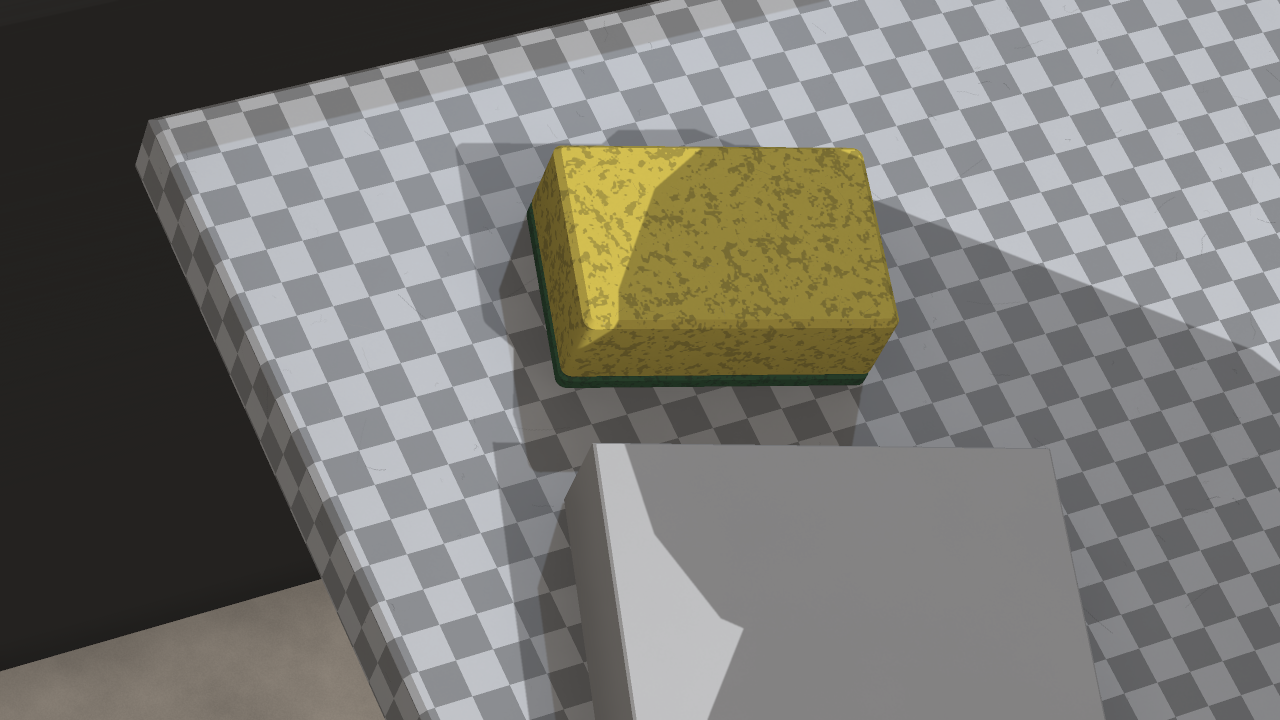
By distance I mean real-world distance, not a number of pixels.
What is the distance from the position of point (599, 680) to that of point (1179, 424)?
0.228m

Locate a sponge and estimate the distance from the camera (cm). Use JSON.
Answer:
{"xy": [710, 266], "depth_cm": 129.5}

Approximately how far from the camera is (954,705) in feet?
4.068

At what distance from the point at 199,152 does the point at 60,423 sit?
59.5 cm

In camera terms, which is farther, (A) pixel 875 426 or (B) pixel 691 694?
(A) pixel 875 426

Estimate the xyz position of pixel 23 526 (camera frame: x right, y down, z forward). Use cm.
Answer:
(-28.3, 7.6, 196.5)

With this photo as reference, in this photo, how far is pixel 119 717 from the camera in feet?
6.891

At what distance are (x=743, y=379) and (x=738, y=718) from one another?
138mm

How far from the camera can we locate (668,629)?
1.228m

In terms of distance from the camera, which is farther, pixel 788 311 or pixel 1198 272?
pixel 1198 272

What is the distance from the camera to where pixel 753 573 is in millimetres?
1245

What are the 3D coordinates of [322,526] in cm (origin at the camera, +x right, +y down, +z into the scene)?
(-9.4, 4.9, 127.0)

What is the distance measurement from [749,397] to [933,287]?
0.261ft

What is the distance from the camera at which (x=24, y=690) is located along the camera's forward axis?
209.5 centimetres

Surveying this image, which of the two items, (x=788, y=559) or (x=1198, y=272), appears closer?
(x=788, y=559)

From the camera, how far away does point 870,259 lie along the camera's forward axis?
1.312 metres

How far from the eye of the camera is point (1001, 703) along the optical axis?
1.244m

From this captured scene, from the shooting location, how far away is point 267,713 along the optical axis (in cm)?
212.3
